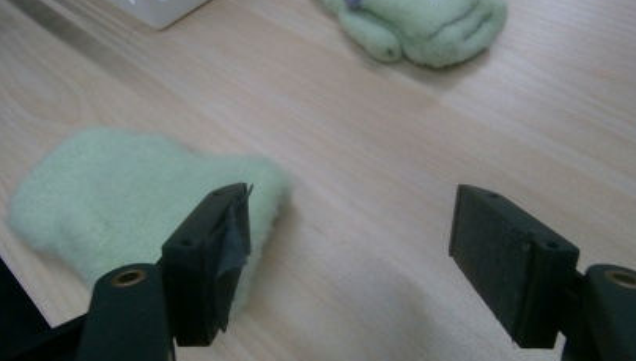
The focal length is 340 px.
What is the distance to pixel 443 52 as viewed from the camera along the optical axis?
0.17 metres

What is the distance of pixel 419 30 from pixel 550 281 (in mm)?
145

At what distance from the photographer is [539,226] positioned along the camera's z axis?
72 millimetres

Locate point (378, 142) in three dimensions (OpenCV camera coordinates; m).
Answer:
(0.030, -0.019, 0.169)

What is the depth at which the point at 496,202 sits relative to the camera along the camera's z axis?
0.08m

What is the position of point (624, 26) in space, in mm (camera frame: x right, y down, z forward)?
(179, -90, 199)

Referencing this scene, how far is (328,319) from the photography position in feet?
0.42

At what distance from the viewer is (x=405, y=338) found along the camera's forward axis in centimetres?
12.3

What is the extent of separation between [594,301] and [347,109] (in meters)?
0.14

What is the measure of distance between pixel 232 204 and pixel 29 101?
0.20 m

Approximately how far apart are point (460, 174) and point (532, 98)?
0.06m

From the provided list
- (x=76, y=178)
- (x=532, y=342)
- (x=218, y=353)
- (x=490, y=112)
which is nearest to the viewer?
(x=532, y=342)

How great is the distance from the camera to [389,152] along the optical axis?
165 millimetres

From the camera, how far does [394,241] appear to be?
142 millimetres

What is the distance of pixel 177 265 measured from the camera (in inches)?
2.64

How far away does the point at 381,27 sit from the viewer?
191 mm

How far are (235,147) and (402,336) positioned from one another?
4.51 inches

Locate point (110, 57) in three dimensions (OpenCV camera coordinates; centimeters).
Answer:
(-13.2, -7.9, 21.8)

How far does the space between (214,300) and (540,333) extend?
68mm

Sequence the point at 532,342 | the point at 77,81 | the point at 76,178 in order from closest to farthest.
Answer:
the point at 532,342 → the point at 76,178 → the point at 77,81

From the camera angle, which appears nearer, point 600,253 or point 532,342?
point 532,342

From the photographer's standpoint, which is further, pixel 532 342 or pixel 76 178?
pixel 76 178

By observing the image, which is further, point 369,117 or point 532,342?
point 369,117
